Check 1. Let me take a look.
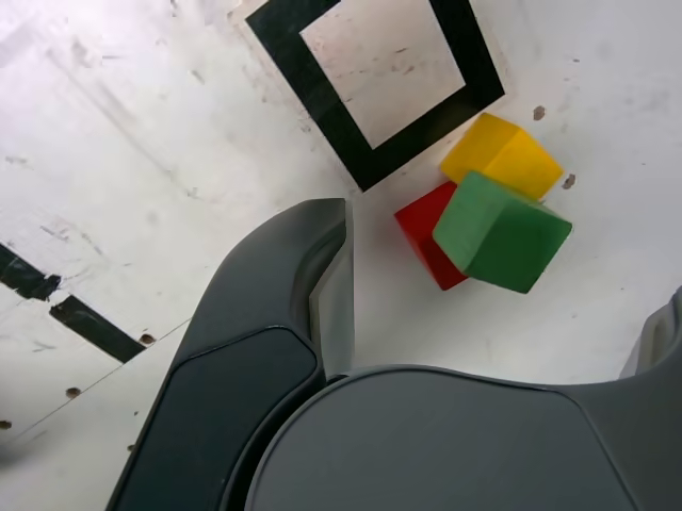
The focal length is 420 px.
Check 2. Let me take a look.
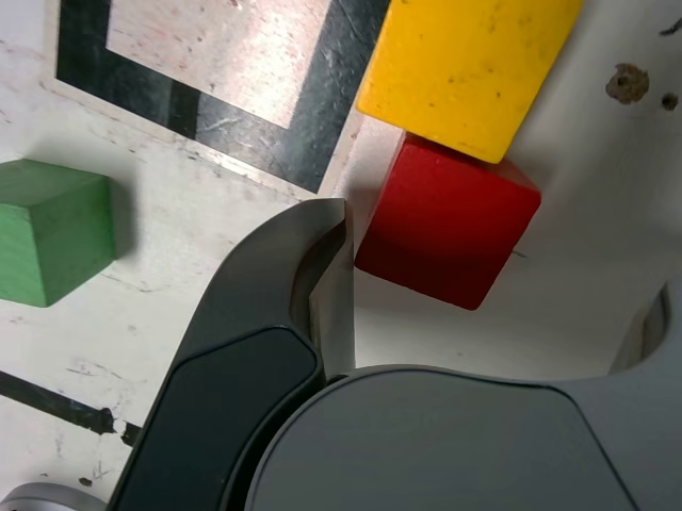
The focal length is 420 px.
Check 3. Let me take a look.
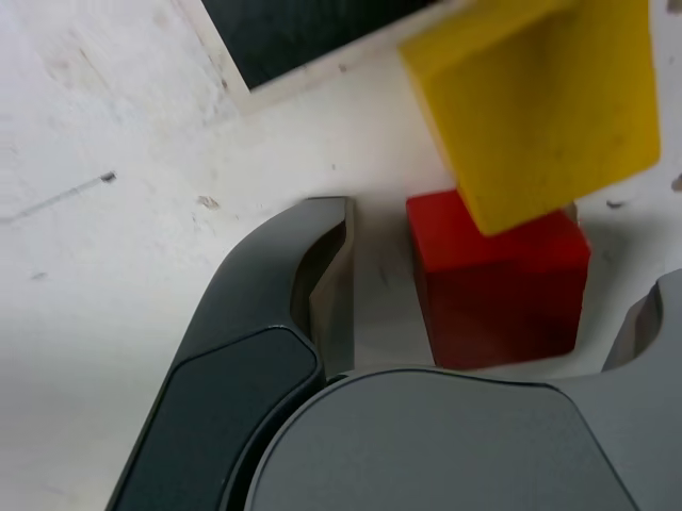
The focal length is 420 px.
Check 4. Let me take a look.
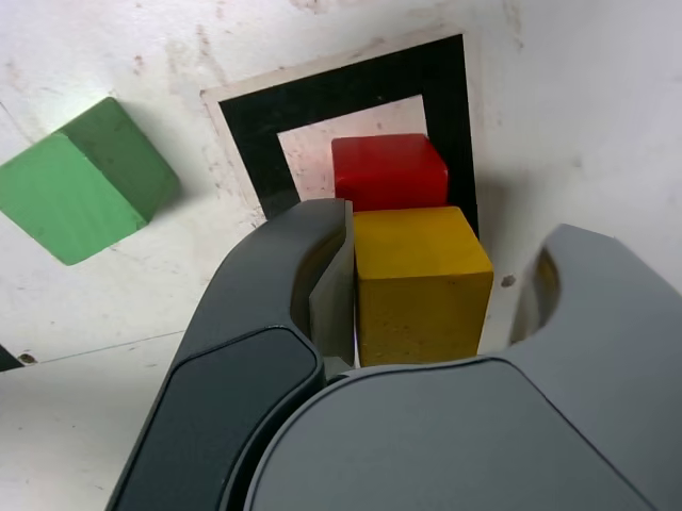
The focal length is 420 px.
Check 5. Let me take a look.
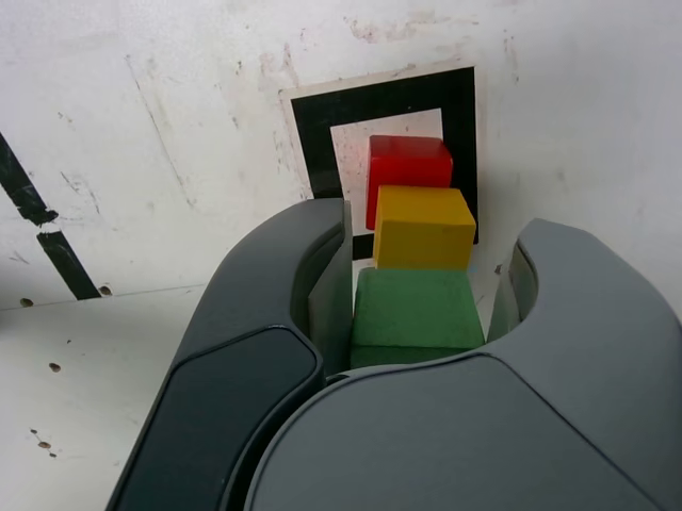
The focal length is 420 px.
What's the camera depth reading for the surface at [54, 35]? Roughly 21.1 centimeters
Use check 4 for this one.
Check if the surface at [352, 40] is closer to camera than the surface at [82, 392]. Yes
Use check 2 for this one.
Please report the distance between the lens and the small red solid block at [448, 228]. Roughly 11.0 centimeters
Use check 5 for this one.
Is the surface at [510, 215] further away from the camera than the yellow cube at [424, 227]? Yes
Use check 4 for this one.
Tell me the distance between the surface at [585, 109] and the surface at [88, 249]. Roughly 20.5 centimeters
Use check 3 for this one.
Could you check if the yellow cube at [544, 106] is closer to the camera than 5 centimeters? No
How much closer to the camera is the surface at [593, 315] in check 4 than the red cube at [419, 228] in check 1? 16.7 centimeters
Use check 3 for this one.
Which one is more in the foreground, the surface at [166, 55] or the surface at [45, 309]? The surface at [166, 55]
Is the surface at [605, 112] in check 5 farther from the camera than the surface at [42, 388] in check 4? No
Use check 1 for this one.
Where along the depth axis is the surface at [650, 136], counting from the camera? Roughly 26.1 centimeters
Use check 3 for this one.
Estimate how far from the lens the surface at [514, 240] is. Roughly 10.6 centimeters
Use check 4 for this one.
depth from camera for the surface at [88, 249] Roughly 15.2 centimeters
